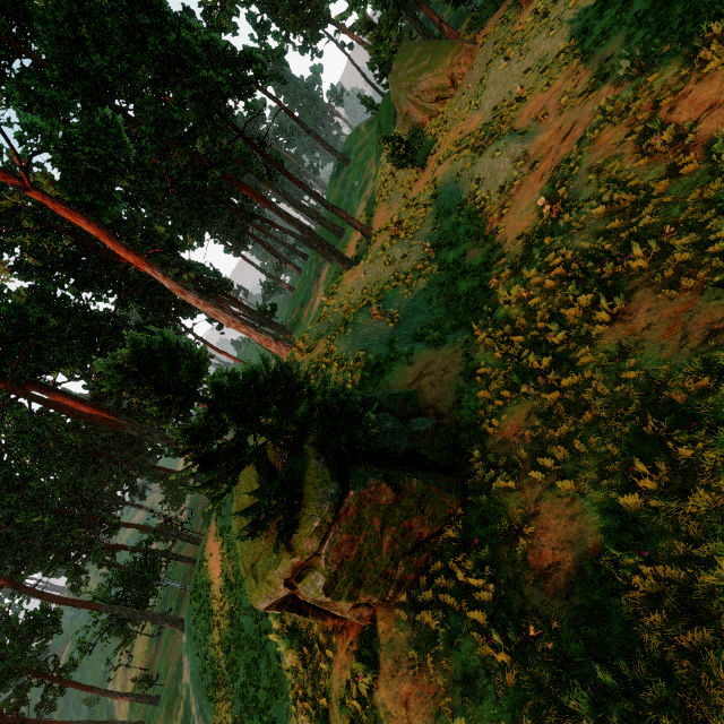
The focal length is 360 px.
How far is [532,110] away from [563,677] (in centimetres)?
1880

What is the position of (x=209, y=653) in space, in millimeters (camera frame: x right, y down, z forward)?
(-11670, 22343, 27766)

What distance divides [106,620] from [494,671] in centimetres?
7870

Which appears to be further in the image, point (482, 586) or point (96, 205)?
point (96, 205)

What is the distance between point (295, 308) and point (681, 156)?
5321 centimetres

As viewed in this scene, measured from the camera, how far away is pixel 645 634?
4168 mm

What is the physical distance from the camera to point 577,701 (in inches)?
163

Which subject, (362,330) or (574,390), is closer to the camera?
(574,390)

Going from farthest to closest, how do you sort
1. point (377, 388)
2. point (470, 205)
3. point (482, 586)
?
point (470, 205) → point (377, 388) → point (482, 586)

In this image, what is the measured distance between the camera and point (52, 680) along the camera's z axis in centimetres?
4225

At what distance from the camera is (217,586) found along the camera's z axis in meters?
28.2

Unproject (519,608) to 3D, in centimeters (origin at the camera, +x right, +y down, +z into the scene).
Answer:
(231, 359, 529)

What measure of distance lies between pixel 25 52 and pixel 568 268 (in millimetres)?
30852

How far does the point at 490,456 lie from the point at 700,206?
609 cm

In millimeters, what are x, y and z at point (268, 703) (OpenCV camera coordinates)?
(-4540, 16591, 17609)

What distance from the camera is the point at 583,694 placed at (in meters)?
3.89

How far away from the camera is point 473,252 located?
1500 cm

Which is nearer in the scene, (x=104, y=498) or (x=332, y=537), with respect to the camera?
(x=332, y=537)

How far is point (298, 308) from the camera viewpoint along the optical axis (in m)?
55.4

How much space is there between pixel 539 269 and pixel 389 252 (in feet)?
34.0

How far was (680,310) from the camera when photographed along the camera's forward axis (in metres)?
5.91

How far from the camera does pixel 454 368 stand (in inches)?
400

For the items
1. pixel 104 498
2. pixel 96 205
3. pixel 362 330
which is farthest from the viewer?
pixel 104 498
